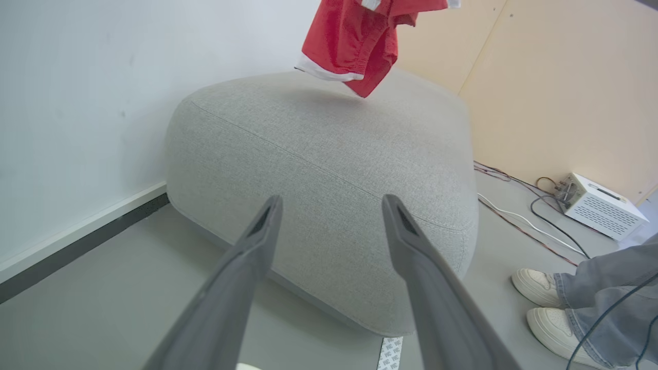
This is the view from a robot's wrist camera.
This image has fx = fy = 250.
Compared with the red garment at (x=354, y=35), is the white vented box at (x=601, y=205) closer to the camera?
no
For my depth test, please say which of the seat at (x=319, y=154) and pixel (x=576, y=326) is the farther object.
pixel (x=576, y=326)
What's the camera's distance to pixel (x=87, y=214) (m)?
about 0.447 metres
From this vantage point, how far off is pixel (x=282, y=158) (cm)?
about 37.3 centimetres
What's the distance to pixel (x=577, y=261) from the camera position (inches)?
about 34.7 inches
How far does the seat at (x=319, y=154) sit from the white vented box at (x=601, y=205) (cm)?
about 142.6 centimetres
